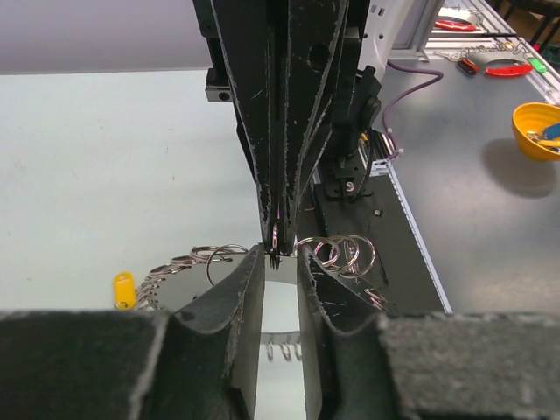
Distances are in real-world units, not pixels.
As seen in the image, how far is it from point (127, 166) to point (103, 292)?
0.198 meters

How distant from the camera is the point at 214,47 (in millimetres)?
159

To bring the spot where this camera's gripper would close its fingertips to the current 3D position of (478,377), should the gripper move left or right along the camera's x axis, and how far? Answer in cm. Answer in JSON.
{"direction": "right", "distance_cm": 2.0}

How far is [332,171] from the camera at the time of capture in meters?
0.512

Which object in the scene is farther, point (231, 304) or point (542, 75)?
point (542, 75)

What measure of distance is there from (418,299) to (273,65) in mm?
365

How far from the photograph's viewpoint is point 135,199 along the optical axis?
0.475 metres

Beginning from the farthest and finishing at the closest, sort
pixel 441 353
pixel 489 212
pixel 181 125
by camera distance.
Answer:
1. pixel 181 125
2. pixel 489 212
3. pixel 441 353

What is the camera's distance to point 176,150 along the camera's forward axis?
1.751ft

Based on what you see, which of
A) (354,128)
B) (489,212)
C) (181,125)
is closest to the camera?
(354,128)

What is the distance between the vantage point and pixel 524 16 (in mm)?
1544

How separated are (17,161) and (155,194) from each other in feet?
0.714

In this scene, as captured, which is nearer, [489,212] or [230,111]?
[489,212]

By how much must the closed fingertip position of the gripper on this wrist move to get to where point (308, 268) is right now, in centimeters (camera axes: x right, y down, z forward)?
(1.0, 0.1, -3.6)

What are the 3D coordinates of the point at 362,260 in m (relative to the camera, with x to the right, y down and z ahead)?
(0.102, 0.061, 0.438)

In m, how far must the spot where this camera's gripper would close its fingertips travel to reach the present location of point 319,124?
0.063

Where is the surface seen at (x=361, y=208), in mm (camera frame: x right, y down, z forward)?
(112, -6, 485)

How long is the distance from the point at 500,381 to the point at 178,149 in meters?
0.549

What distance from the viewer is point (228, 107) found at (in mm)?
600

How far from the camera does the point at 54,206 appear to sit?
1.505 feet

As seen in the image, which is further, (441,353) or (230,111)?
(230,111)

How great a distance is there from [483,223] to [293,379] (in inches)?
13.58

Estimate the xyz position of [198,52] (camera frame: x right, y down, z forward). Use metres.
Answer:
(-0.175, -0.332, 0.701)

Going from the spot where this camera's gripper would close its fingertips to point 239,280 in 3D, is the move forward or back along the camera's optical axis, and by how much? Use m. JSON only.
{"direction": "back", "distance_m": 0.047}

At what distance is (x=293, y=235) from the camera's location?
161 millimetres

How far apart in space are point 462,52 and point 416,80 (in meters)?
0.179

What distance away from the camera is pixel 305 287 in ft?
0.327
